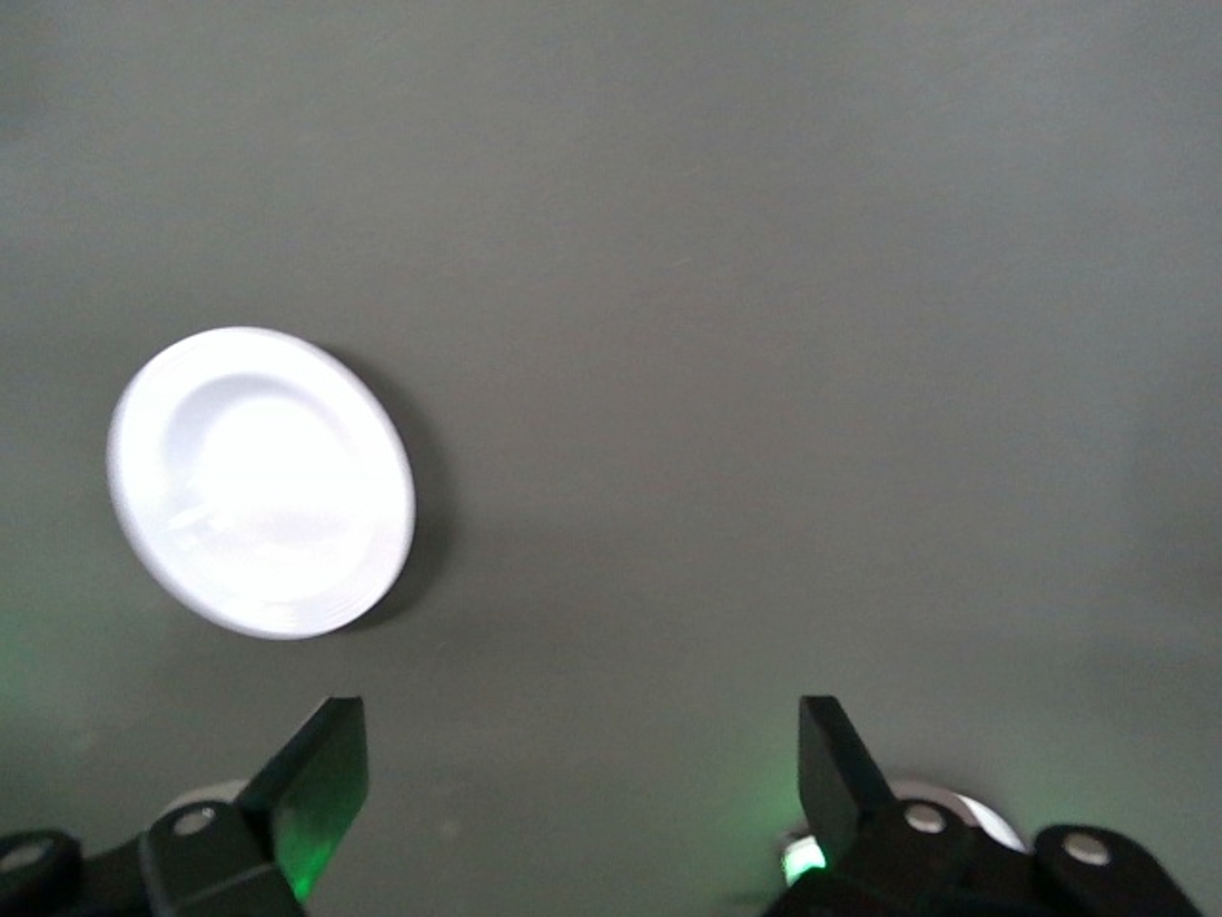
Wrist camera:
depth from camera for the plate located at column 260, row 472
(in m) 0.521m
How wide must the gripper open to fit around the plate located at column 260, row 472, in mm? 218mm
